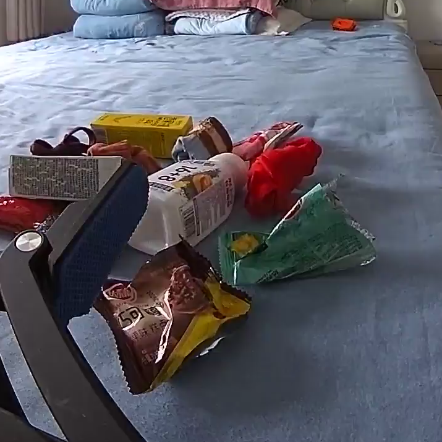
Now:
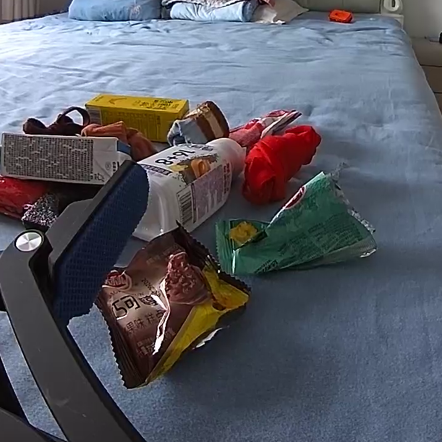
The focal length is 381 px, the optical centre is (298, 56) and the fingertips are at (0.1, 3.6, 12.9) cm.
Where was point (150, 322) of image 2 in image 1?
[154, 331]
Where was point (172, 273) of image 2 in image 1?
[174, 284]
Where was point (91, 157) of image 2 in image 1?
[97, 176]
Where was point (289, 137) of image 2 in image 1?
[289, 150]
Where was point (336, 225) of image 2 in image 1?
[335, 234]
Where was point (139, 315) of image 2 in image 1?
[143, 325]
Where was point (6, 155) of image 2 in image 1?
[15, 176]
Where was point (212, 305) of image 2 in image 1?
[213, 314]
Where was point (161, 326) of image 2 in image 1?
[164, 335]
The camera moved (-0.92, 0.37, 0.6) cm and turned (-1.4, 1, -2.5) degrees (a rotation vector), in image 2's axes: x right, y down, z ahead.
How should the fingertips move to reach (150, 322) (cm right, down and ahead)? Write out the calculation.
Match in image 1: (154, 331)
Lens distortion: too large to triangulate
Depth: about 13.4 cm
Right of the camera: about -6.8 cm
Down from the camera: about 12.3 cm
Offset = (right, down, depth) - fingertips = (-6.8, 12.3, 13.4) - (0.1, 3.6, 12.9) = (-6.9, 8.7, 0.5) cm
Between the fingers? no
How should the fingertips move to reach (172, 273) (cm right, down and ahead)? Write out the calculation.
Match in image 1: (174, 284)
Lens distortion: too large to triangulate
Depth: about 16.5 cm
Right of the camera: about -6.5 cm
Down from the camera: about 11.2 cm
Offset = (right, down, depth) - fingertips = (-6.5, 11.2, 16.5) - (0.1, 3.6, 12.9) = (-6.6, 7.6, 3.6) cm
Between the fingers? no
